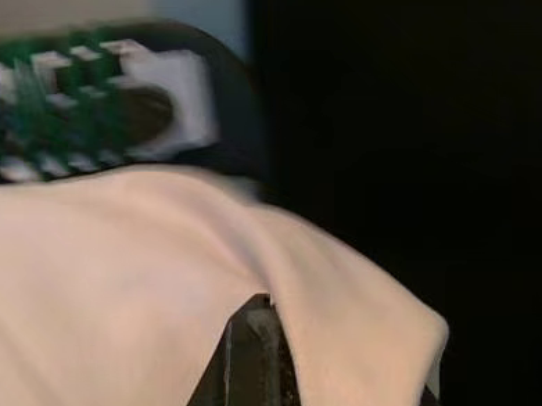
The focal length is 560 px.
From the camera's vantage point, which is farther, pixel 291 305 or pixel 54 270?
pixel 54 270

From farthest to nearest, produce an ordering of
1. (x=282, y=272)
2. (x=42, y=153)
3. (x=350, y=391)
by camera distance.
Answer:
(x=42, y=153)
(x=282, y=272)
(x=350, y=391)

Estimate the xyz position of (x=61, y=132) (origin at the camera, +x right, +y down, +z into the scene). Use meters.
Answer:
(-0.234, -0.078, 0.622)

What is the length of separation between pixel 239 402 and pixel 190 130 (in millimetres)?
588

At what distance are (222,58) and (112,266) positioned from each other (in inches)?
21.96

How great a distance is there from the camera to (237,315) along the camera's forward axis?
0.280ft

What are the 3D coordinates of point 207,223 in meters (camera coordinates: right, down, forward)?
(-0.014, 0.005, 0.123)

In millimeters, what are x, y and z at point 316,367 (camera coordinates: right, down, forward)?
(6, 22, 75)

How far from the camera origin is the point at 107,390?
3.80 inches

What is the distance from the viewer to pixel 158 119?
24.16 inches

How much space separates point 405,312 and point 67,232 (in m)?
0.080

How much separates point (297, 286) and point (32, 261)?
2.55 inches

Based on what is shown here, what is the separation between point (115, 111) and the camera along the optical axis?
24.31 inches

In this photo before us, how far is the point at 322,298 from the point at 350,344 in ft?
0.041

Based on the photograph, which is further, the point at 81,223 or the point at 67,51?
the point at 67,51

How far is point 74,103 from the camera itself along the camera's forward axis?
61.9cm

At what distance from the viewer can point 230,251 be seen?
4.50 inches

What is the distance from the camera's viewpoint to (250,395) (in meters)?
0.070

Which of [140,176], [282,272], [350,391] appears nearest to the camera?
[350,391]

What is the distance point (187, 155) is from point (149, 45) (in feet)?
0.424

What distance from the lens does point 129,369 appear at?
100mm

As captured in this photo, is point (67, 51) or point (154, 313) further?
point (67, 51)

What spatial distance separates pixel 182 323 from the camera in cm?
10.6
